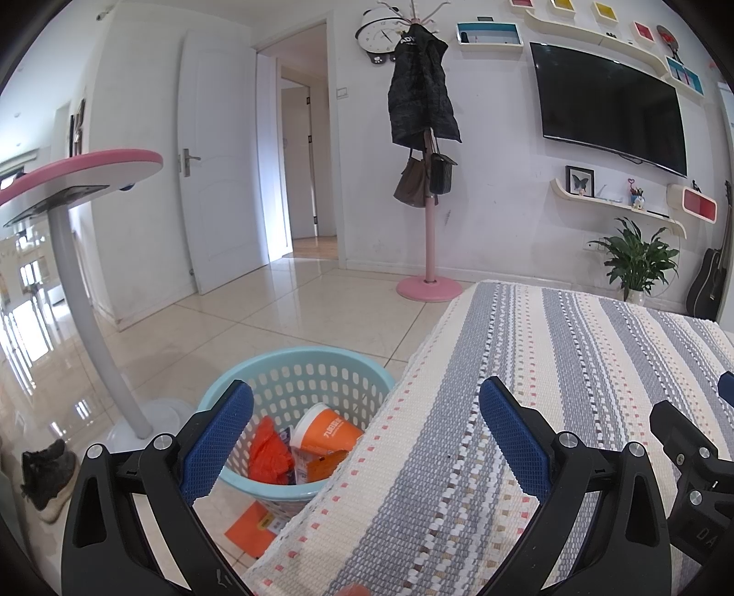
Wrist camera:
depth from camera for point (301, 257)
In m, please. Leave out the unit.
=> 2.52
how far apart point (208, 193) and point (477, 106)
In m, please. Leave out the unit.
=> 1.85
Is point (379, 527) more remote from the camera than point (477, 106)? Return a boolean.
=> false
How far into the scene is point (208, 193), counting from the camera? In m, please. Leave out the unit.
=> 1.67
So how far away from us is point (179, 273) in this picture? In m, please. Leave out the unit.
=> 1.64
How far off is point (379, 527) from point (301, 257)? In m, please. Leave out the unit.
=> 2.53
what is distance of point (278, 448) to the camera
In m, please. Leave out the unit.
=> 0.36
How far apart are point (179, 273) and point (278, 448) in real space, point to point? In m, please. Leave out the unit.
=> 1.78
